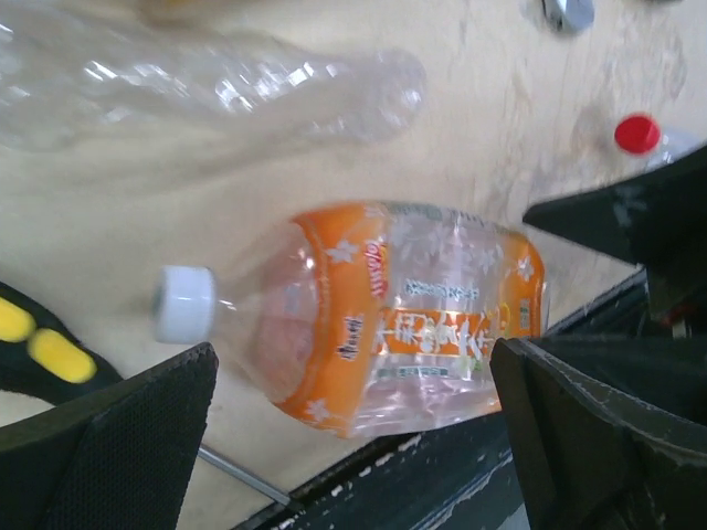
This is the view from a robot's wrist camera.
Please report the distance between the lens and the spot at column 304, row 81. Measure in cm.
24.6
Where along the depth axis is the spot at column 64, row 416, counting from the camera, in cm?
8.9
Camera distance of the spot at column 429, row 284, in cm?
20.4
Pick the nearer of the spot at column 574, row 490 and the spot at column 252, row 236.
spot at column 574, row 490
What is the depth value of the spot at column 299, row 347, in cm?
19.0
